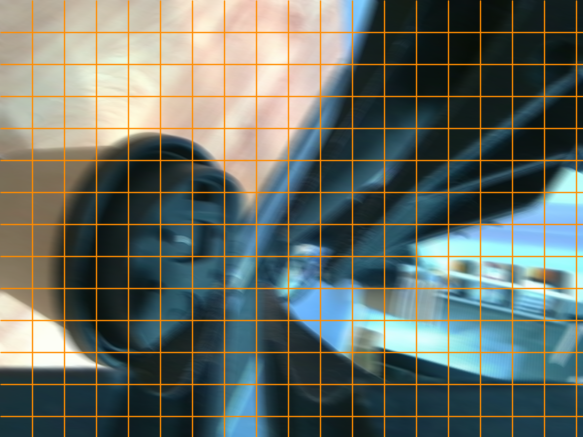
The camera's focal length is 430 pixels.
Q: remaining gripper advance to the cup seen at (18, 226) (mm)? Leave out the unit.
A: 12
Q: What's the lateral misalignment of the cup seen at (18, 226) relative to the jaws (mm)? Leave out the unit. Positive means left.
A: +75
